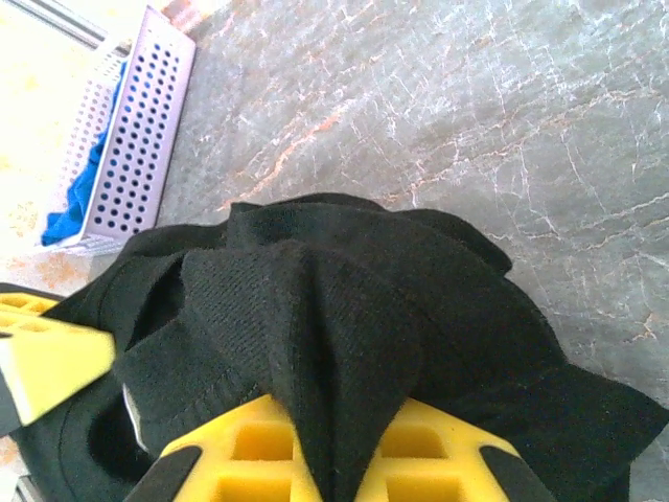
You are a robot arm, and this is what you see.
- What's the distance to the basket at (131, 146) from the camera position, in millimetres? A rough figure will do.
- The camera is 505 millimetres from the basket at (131, 146).
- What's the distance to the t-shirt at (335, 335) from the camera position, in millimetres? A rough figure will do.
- The camera is 63 millimetres from the t-shirt at (335, 335).
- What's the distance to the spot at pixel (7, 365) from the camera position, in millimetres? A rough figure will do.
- The camera is 150 millimetres from the spot at pixel (7, 365).
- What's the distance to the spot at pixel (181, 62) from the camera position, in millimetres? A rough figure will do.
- The camera is 569 millimetres from the spot at pixel (181, 62).
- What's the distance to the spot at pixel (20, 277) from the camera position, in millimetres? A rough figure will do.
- The camera is 632 millimetres from the spot at pixel (20, 277).
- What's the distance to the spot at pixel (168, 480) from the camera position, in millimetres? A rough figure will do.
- The camera is 56 millimetres from the spot at pixel (168, 480).
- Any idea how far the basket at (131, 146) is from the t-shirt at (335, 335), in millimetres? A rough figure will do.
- It comes to 531 millimetres.
